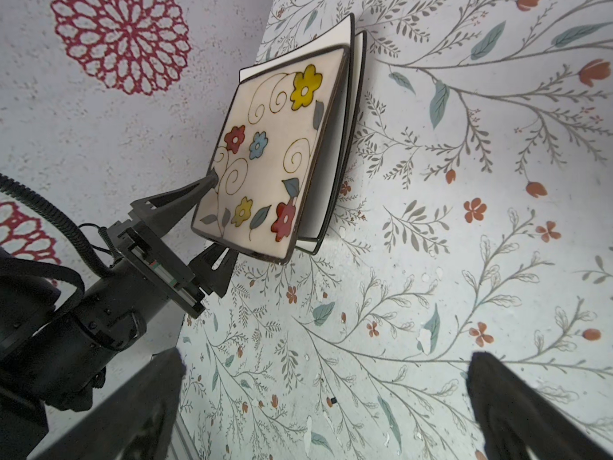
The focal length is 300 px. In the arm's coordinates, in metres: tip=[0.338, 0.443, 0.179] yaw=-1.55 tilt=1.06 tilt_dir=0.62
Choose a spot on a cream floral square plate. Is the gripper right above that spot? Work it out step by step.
Cream floral square plate: pixel (248, 213)
Spot straight below the gripper: (487, 339)
Error right in the image ≈ -0.211 m
Error up in the image ≈ 0.114 m
Image right, in the arm's axes = (cos(yaw), sin(yaw)) = (cos(-1.55), sin(-1.55)) = (0.021, -1.000)
Image up, in the arm's axes = (-sin(yaw), cos(yaw)) = (1.000, 0.021)
Move = error right × image right + error up × image up = -0.211 × (0.021, -1.000) + 0.114 × (1.000, 0.021) = (0.110, 0.213) m
New position = tip + move = (0.338, 0.443) + (0.110, 0.213) = (0.448, 0.656) m
Length of the move = √(0.110² + 0.213²) = 0.240 m
Lined up (within 0.02 m)? 0.240 ≥ 0.02, so no
